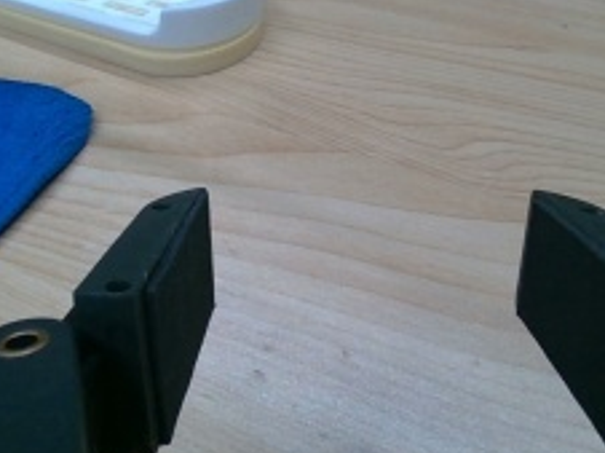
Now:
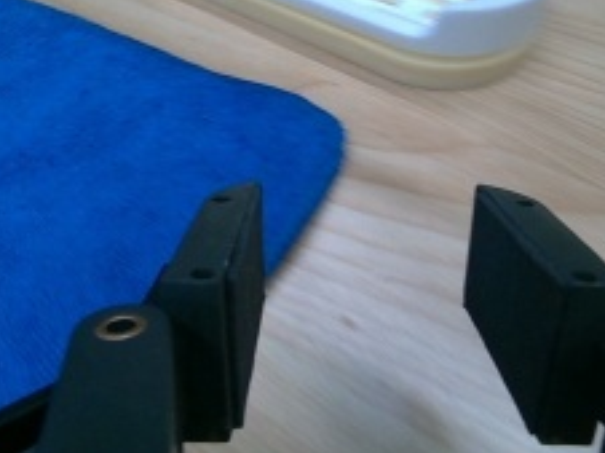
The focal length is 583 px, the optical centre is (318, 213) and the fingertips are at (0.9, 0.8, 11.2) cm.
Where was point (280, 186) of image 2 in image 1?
[26, 152]
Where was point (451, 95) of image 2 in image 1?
[189, 80]
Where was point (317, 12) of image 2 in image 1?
[77, 24]
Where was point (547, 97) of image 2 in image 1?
[264, 75]
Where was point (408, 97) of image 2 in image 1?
[153, 85]
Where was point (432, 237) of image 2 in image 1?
[156, 180]
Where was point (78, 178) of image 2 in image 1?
out of view
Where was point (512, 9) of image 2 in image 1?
[220, 6]
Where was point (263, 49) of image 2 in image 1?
[40, 59]
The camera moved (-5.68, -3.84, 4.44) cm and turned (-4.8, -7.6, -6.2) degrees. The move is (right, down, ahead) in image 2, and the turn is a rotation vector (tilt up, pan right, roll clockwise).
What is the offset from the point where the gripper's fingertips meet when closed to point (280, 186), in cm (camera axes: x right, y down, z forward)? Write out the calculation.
In image 1: (26, 152)
Lens distortion: small
With the camera's turn undone = (26, 152) rotated by (4.8, 7.6, 6.2) degrees = (124, 81)
Parallax in x = 124 − 280 = -156 px
Pixels from centre = 124 − 318 = -194 px
Depth = (focal length × move right − pixels from centre × move ahead) ÷ parallax = (583 × (-5.68) − (-194) × 4.44) ÷ (-156) = (-3311.44 − (-861.36)) ÷ (-156) = -2450.08 ÷ (-156) = 15.7 cm
Right of the camera = (x − centre x) × depth ÷ focal length = (280 − 318) × 15.7 ÷ 583 = -1.0 cm
Down from the camera = (y − centre y) × depth ÷ focal length = (186 − 213) × 15.7 ÷ 583 = -0.7 cm
Offset = (right, down, depth) − fingertips = (-1.0, -0.7, 15.7) − (0.9, 0.8, 11.2) = (-1.9, -1.5, 4.5) cm
Would the fingertips close on that exact spot? no
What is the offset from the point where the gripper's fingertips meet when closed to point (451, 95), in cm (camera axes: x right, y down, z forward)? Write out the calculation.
In image 1: (189, 80)
Lens distortion: small
With the camera's turn undone = (189, 80) rotated by (4.8, 7.6, 6.2) degrees = (284, 21)
Parallax in x = 284 − 451 = -167 px
Pixels from centre = 284 − 318 = -34 px
Depth = (focal length × move right − pixels from centre × move ahead) ÷ parallax = (583 × (-5.68) − (-34) × 4.44) ÷ (-167) = (-3311.44 − (-150.96)) ÷ (-167) = -3160.48 ÷ (-167) = 18.9 cm
Right of the camera = (x − centre x) × depth ÷ focal length = (451 − 318) × 18.9 ÷ 583 = 4.3 cm
Down from the camera = (y − centre y) × depth ÷ focal length = (95 − 213) × 18.9 ÷ 583 = -3.8 cm
Offset = (right, down, depth) − fingertips = (4.3, -3.8, 18.9) − (0.9, 0.8, 11.2) = (3.4, -4.6, 7.7) cm
Would the fingertips close on that exact spot? no
